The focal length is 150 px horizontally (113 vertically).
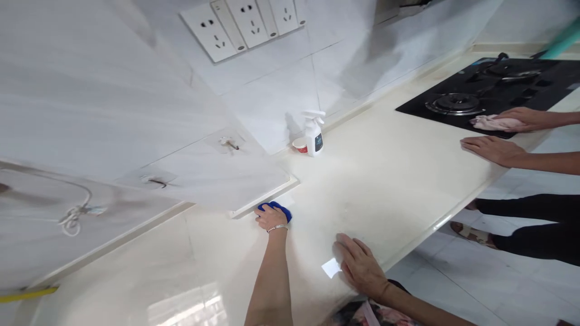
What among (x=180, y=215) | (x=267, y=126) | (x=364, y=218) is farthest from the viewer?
(x=180, y=215)

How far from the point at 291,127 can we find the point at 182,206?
1.961ft

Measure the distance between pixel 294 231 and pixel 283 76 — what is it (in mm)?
626

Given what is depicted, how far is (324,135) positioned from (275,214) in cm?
51.1

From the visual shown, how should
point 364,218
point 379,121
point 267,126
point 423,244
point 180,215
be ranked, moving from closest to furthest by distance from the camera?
point 364,218 → point 267,126 → point 180,215 → point 379,121 → point 423,244

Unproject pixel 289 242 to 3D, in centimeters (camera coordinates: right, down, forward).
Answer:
(-1.5, 33.2, 46.8)

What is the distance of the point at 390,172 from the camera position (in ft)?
1.77

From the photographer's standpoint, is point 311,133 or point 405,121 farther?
point 405,121

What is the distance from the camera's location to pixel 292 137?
64.9cm

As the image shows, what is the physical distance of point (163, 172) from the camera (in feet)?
0.89

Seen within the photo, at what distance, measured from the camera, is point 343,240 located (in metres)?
0.42

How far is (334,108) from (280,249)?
70.8 cm

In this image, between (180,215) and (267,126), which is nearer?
(267,126)

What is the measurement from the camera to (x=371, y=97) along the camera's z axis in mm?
728

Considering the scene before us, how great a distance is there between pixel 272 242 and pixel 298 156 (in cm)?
43.8

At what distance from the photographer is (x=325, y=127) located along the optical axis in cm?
71.3

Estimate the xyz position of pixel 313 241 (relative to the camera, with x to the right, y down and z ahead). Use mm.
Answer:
(59, 315, 447)

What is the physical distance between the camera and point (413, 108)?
2.326 ft

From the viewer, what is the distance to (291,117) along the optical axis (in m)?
0.56

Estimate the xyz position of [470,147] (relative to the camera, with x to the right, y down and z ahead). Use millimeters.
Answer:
(639, -73, 536)

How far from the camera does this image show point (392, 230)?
425 mm

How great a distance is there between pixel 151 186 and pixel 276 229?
1.073ft
